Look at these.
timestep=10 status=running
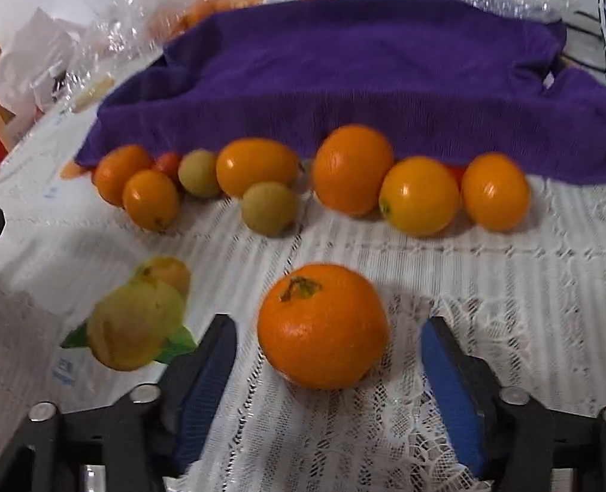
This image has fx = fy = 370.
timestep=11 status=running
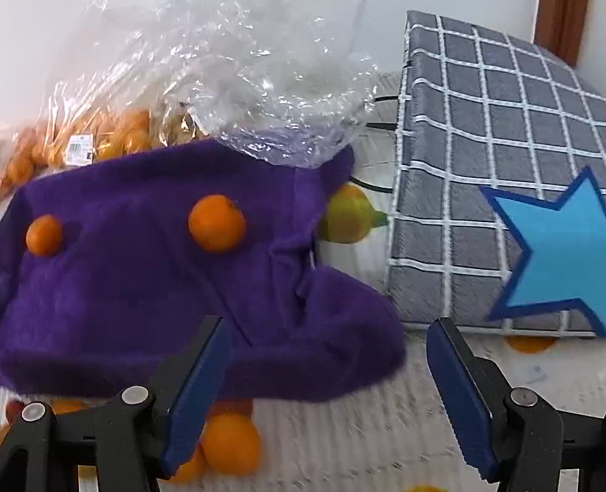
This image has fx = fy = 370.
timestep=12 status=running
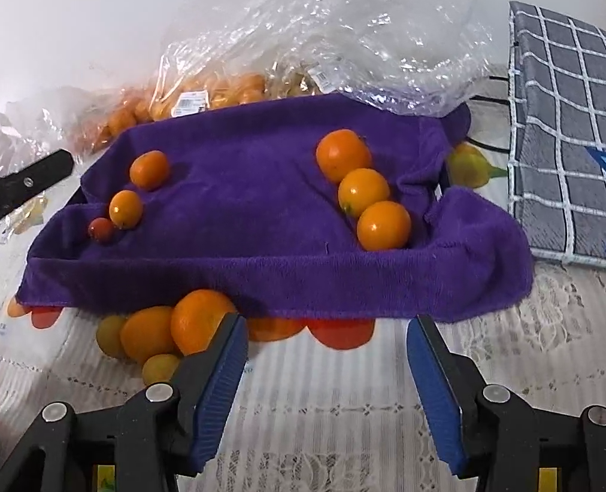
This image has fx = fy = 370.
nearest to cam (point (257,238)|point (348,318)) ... point (348,318)
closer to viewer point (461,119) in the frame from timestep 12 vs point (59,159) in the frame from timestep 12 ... point (59,159) in the frame from timestep 12
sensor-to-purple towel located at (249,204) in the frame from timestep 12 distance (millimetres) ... 285
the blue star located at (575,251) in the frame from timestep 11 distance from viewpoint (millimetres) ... 208
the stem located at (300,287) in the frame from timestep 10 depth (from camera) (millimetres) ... 112
